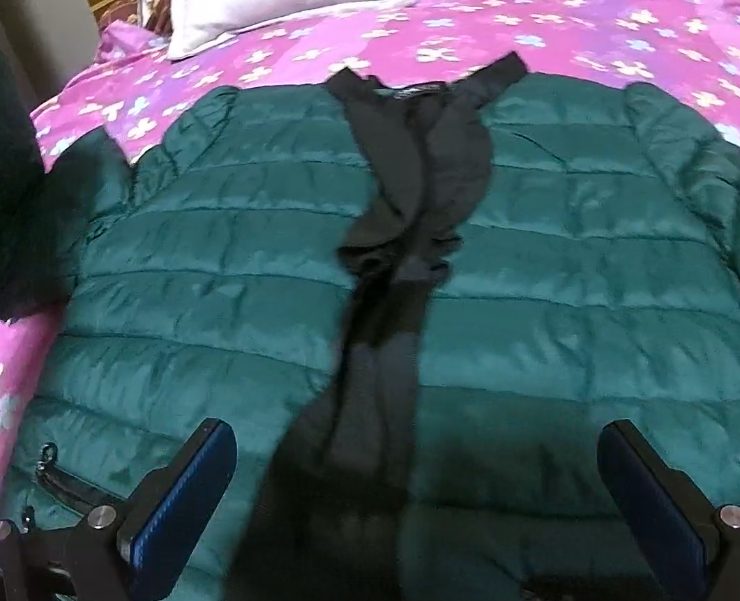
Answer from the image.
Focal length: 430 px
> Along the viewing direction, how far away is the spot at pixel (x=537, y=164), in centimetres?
Its depth is about 24.9 centimetres.
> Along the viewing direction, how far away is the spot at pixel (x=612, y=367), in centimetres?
Its depth is about 15.8 centimetres.
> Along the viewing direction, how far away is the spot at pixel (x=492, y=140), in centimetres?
Its depth is about 26.5 centimetres.
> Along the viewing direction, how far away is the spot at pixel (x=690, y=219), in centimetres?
Its depth is about 19.4 centimetres.
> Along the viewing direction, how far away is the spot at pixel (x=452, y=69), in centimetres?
Its depth is about 38.5 centimetres.
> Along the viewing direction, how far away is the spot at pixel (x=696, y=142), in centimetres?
Its depth is about 22.0 centimetres.
